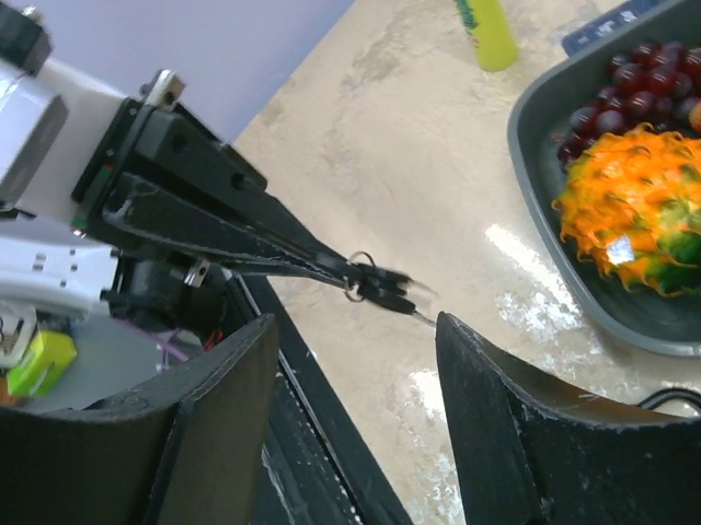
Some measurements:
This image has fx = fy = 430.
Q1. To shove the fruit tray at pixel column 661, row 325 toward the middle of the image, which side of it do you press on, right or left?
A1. right

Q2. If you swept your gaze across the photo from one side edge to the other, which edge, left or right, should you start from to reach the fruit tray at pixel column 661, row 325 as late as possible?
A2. left

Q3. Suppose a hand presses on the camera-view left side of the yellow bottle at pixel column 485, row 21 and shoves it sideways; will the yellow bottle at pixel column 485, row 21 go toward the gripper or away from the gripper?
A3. away from the gripper

